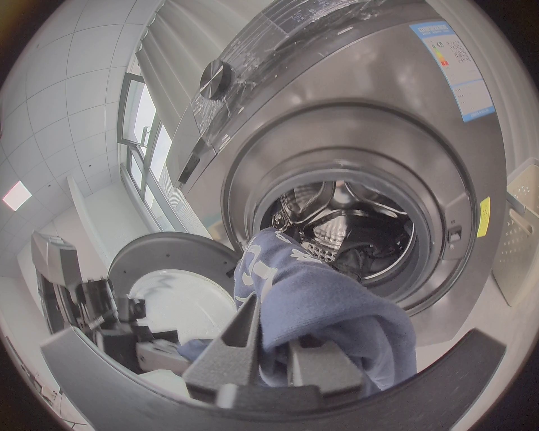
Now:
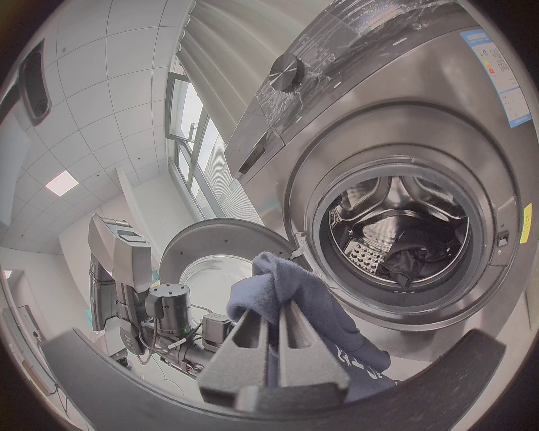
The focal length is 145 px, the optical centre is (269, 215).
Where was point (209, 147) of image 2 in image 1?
[163, 152]
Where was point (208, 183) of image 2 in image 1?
[162, 190]
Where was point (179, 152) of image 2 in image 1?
[132, 158]
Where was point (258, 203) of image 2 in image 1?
[201, 213]
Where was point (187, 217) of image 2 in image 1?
[142, 228]
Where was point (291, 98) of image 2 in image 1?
[218, 106]
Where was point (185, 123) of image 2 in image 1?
[138, 127]
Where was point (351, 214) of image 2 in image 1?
[300, 216]
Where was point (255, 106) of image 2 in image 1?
[190, 114]
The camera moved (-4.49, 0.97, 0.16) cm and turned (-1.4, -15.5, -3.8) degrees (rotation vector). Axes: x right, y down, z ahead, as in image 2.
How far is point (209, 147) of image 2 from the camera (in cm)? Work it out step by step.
Match in image 1: (163, 152)
Lens distortion: too large to triangulate
Estimated depth ≈ 199.8 cm
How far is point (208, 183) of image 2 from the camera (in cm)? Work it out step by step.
Match in image 1: (162, 190)
Lens distortion: too large to triangulate
Estimated depth ≈ 261.4 cm
